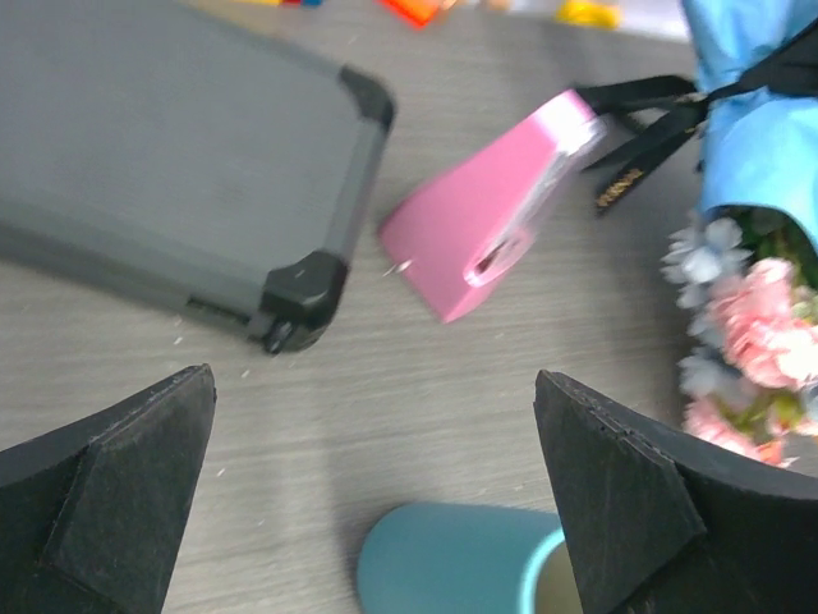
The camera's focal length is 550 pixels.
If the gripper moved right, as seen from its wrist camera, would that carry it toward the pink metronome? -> Yes.
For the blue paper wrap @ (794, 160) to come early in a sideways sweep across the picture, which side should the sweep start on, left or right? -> Right.
